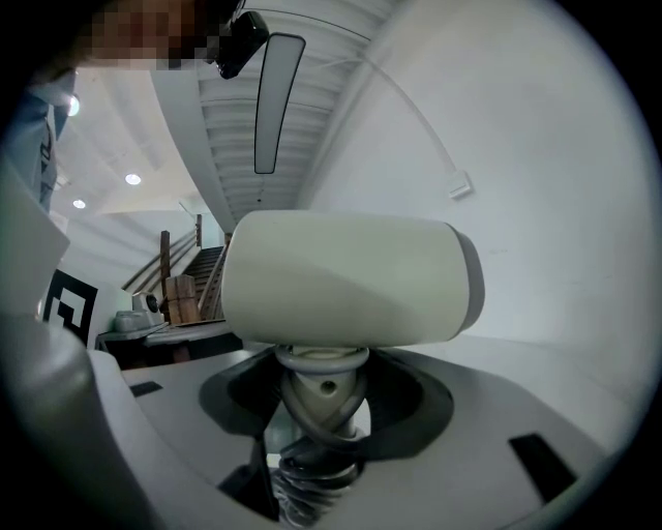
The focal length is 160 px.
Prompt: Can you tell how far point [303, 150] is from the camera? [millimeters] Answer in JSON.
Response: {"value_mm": 1534}

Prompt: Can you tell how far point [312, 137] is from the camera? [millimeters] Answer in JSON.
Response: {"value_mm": 1370}

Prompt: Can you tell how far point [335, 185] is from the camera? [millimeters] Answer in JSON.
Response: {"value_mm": 1294}

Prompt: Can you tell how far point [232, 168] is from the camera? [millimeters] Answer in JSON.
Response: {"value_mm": 1475}

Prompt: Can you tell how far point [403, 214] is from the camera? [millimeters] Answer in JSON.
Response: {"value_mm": 723}

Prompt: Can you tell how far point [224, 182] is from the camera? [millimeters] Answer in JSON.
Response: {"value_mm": 1656}

